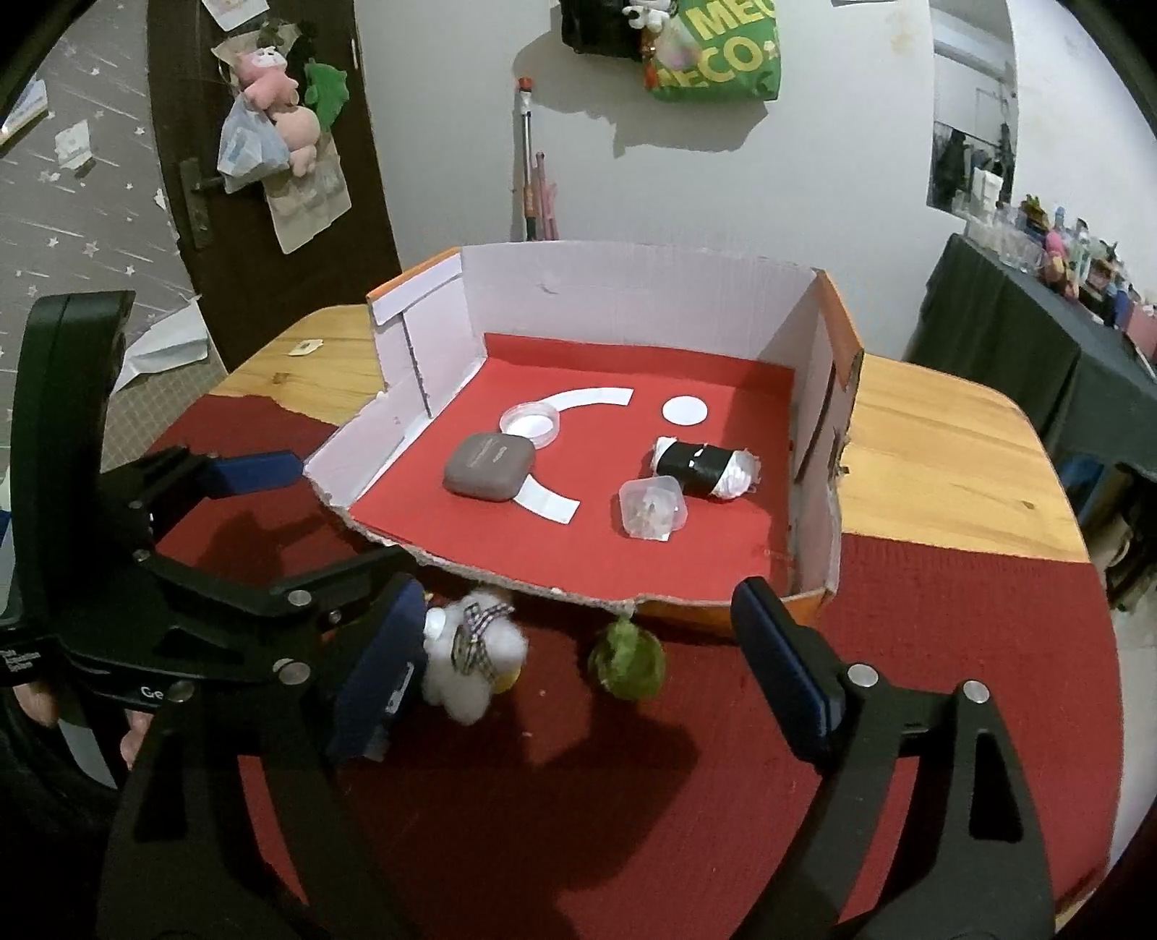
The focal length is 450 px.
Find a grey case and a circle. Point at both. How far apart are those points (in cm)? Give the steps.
Grey case: pixel (492, 465), depth ≈ 25.9 cm
Circle: pixel (685, 409), depth ≈ 31.4 cm
Gap in the image plane ≈ 13.4 cm
Depth gap = 31.4 − 25.9 = 5.5 cm
Total distance = √(gap in the image plane² + depth gap²) = √(13.4² + 5.5²) = 14.5 cm
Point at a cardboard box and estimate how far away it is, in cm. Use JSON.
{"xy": [479, 331], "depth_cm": 37.1}
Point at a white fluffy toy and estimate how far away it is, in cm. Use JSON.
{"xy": [476, 651], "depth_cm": 16.1}
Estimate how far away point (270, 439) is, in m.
0.345
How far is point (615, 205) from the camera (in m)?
1.144
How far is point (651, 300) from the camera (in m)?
0.308
